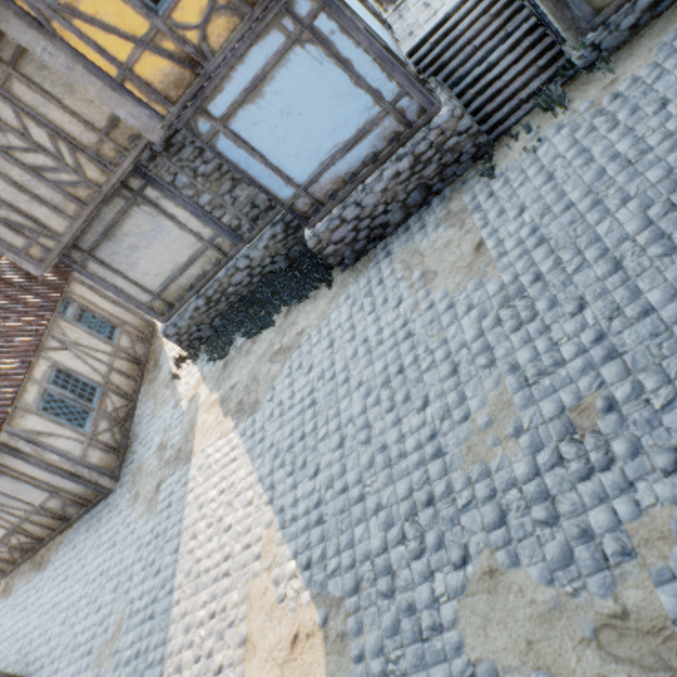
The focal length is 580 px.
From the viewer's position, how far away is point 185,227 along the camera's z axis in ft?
38.9

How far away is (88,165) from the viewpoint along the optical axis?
1011 centimetres

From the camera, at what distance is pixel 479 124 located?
31.3 ft

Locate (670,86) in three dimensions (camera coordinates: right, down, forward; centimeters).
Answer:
(402, -311, 736)

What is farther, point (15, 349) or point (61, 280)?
point (61, 280)

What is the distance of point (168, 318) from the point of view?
13.6 meters

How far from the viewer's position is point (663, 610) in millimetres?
4931

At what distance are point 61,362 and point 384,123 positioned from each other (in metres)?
9.98

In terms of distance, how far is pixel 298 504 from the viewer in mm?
8569

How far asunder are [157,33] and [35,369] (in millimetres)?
8908

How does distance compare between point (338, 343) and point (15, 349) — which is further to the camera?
point (15, 349)

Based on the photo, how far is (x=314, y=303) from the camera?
11050 millimetres

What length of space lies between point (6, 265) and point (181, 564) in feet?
36.1

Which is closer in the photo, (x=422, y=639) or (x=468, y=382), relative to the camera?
(x=422, y=639)

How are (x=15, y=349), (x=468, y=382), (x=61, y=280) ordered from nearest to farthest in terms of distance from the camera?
1. (x=468, y=382)
2. (x=15, y=349)
3. (x=61, y=280)

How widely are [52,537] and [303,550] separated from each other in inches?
385

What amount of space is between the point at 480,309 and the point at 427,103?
3.47m

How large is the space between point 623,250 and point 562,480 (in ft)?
8.62

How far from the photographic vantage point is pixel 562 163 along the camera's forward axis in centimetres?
806

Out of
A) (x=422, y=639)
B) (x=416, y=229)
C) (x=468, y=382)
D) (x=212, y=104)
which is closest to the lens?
(x=422, y=639)

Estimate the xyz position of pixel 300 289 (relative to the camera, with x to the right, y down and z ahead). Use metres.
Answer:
(-0.80, -1.00, 11.40)

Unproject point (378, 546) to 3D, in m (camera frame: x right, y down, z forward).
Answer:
(0.42, 2.40, 7.17)

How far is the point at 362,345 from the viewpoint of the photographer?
367 inches
